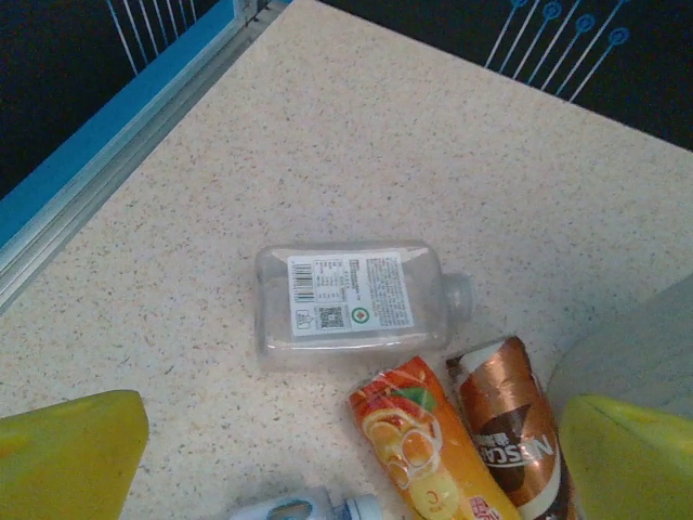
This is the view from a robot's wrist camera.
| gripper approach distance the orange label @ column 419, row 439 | 0.109 m |
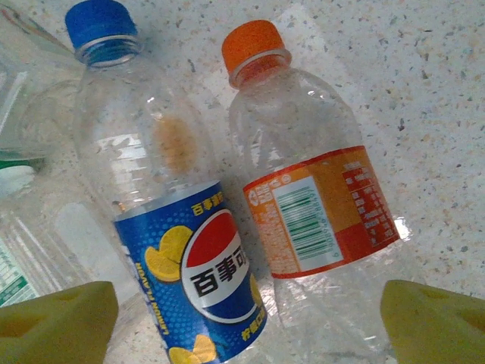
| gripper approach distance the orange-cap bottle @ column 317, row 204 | 0.027 m |
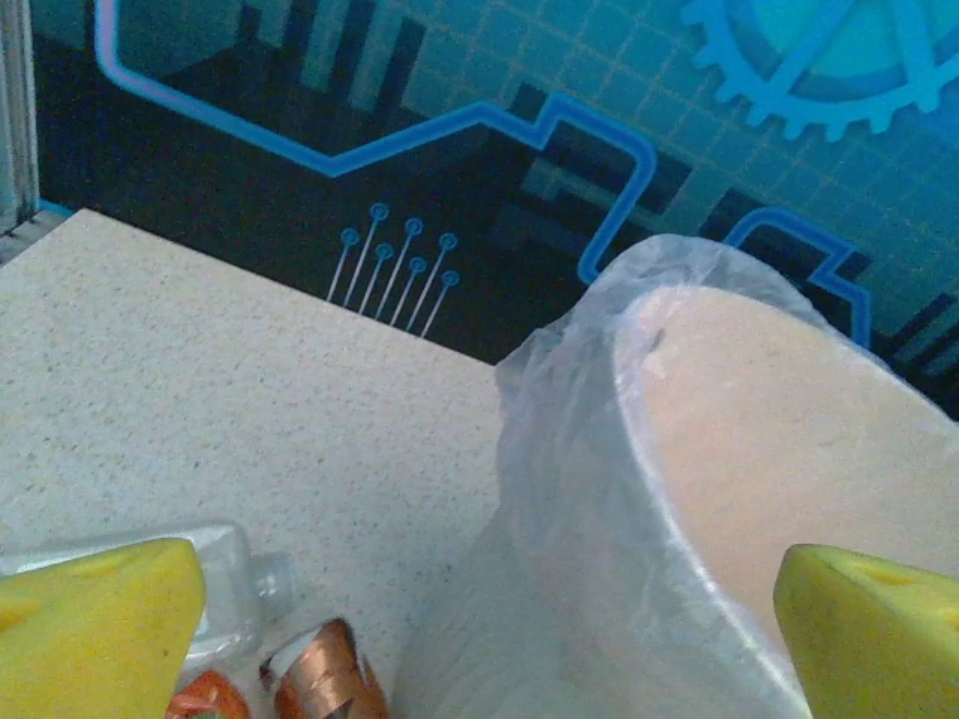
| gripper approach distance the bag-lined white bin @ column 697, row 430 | 0.249 m |
